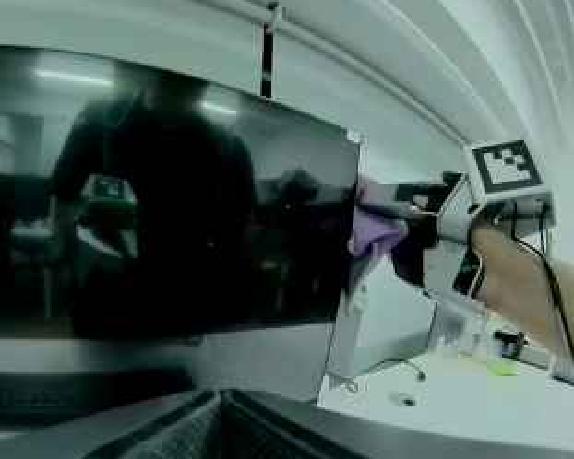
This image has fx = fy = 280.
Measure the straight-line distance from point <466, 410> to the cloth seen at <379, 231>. That's roughly 24.1 inches.
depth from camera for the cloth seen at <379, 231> I'd estimate 12.3 inches.
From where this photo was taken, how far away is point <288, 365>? The depth is 12.6 inches.
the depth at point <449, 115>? Estimated at 56.0 inches.
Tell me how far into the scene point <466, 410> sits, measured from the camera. Depth: 22.6 inches.
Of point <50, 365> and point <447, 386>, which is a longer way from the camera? The more distant is point <447, 386>.
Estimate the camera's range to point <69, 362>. That's 6.8 inches.
